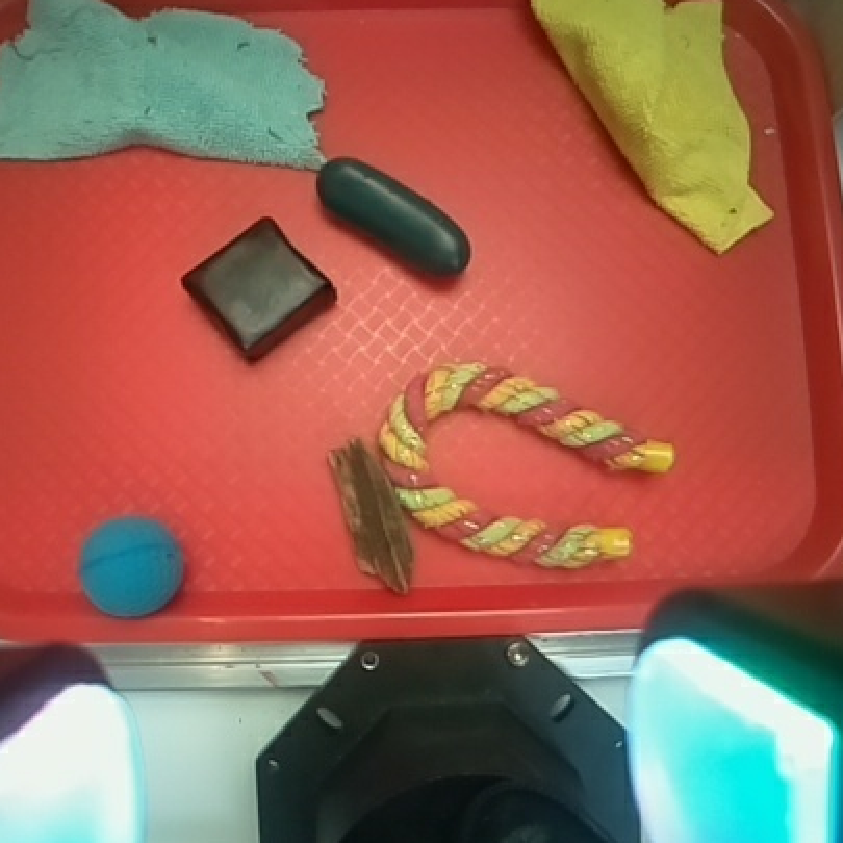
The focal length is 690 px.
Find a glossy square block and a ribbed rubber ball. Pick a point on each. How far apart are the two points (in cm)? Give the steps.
Glossy square block: pixel (257, 288), depth ≈ 28.1 cm
Ribbed rubber ball: pixel (130, 569), depth ≈ 26.1 cm
Difference in the image plane ≈ 12.0 cm
Depth difference = 28.1 - 26.1 = 2.0 cm
Straight-line distance = √(difference in the image plane² + depth difference²) = √(12.0² + 2.0²) = 12.2 cm
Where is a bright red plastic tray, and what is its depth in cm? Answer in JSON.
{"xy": [73, 375], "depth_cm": 29.6}
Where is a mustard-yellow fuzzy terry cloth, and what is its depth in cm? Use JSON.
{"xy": [656, 80], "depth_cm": 28.0}
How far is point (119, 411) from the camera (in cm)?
29.4
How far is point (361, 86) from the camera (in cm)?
30.7
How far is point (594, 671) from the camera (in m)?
0.284
